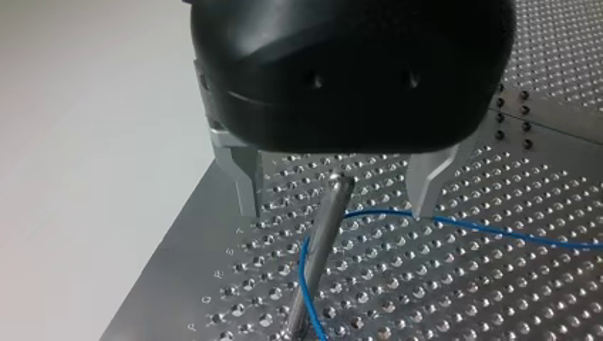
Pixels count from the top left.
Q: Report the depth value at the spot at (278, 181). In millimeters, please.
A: 374 millimeters
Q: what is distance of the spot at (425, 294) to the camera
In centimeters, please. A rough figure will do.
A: 33 centimeters
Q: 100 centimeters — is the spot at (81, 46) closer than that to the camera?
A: yep
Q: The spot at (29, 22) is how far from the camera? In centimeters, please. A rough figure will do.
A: 49 centimeters
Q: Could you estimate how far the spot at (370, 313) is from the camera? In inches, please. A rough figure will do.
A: 12 inches
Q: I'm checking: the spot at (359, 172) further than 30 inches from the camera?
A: nope
